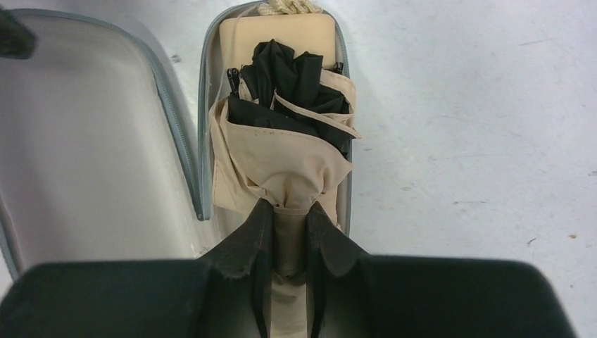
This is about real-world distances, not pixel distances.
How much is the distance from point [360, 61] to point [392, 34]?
The distance is about 0.022 meters.
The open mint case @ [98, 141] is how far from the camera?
Somewhere near 0.176 meters.
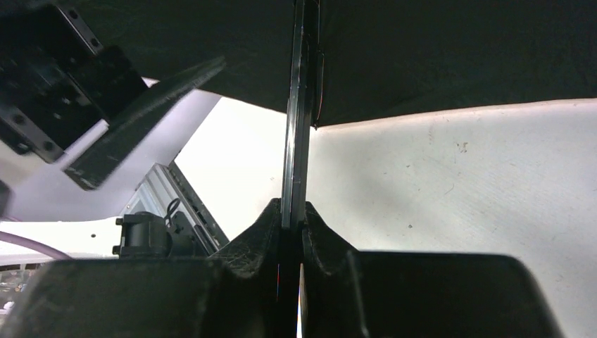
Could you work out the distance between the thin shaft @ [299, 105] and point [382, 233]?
Somewhere around 0.339 meters.
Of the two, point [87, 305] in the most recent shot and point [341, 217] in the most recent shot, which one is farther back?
Point [341, 217] in the most recent shot is more distant.
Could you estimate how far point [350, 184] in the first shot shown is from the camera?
0.189 meters, roughly.
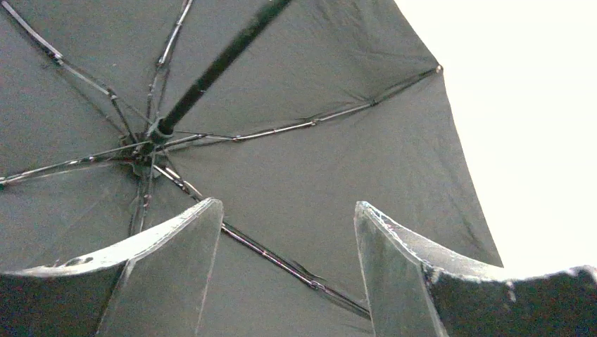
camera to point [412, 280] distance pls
Looks like 0.074 meters.
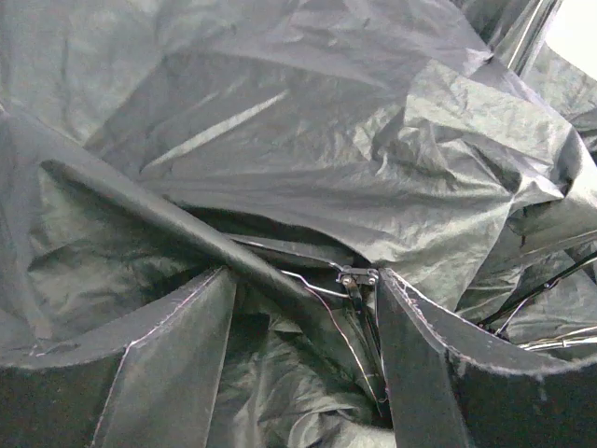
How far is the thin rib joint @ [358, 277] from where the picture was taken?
About 0.138 meters from the camera.
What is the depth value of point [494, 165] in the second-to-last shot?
Depth: 0.408 meters.
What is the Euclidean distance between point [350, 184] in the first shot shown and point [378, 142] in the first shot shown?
About 0.030 meters, straight-line.
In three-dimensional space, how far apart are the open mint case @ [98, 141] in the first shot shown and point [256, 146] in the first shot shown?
It's about 0.111 meters.
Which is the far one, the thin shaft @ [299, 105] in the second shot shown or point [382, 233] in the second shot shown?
Point [382, 233] in the second shot shown is the more distant one.
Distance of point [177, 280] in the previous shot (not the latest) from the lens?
0.098 meters or so.
